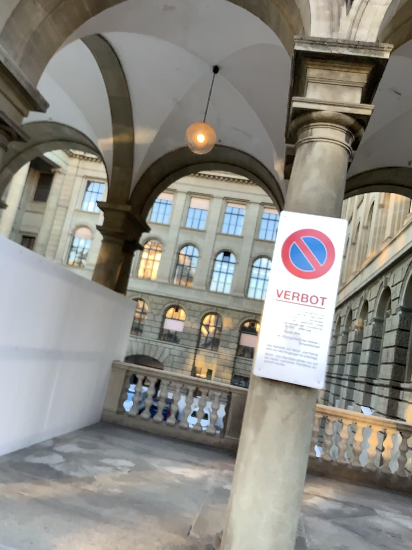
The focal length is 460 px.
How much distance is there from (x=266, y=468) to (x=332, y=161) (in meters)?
1.91

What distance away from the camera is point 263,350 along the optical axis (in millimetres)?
2703

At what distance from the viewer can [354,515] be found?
4.97m

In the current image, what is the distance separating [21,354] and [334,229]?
3.59m

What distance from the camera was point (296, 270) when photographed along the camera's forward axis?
108 inches

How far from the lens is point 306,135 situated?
2.96 metres

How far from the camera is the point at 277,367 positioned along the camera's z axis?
8.69 feet

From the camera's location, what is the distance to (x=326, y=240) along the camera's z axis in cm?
276

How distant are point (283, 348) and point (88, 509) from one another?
231 centimetres

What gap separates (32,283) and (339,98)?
345cm

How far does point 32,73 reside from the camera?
4297mm

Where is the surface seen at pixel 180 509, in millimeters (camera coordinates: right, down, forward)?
(-227, 2170, 4172)

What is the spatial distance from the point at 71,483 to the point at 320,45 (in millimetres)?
4107

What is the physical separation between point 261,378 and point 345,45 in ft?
7.07

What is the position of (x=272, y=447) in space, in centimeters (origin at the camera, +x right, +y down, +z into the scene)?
(38, 100, 260)

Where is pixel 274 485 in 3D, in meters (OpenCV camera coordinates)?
(0.39, 1.22, 2.59)

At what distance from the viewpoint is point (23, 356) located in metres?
4.88

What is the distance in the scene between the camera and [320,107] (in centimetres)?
295
